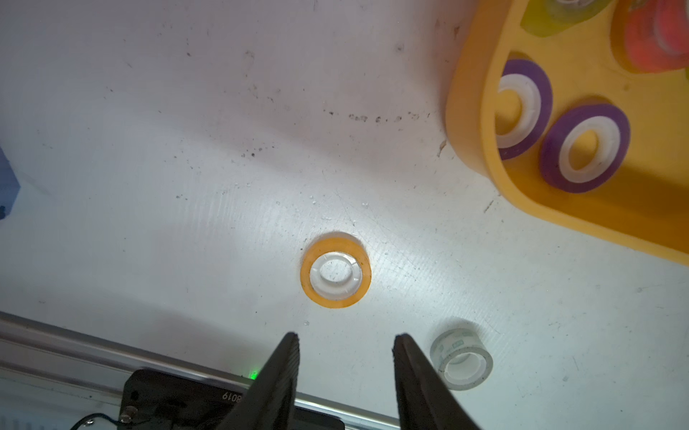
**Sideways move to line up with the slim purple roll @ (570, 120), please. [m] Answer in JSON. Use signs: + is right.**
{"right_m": 0.144}

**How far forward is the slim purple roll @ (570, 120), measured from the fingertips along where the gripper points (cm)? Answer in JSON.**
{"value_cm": 9.9}

